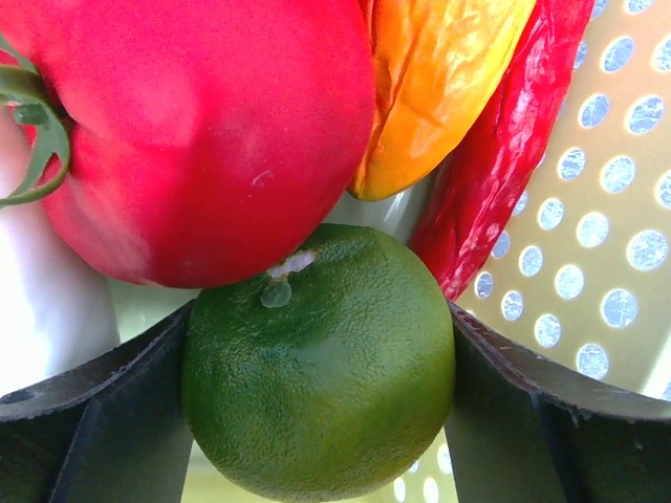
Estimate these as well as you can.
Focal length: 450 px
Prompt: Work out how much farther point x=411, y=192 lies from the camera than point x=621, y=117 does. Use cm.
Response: 3.8

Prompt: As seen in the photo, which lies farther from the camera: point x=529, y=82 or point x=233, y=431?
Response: point x=529, y=82

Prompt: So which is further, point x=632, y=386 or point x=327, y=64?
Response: point x=632, y=386

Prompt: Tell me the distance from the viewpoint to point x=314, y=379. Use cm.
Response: 9.0

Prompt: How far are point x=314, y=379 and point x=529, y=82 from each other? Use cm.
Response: 9.6

